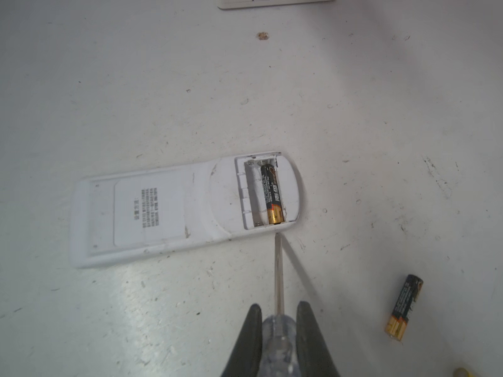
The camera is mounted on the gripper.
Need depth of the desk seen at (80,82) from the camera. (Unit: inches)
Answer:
6.8 in
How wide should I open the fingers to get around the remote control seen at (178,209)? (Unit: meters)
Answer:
0.056 m
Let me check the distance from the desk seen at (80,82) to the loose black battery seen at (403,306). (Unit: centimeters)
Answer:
29.5 cm
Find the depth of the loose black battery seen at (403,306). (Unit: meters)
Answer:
0.146 m
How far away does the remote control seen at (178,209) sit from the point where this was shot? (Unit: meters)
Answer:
0.142 m
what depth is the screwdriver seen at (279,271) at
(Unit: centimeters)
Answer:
14.4 cm
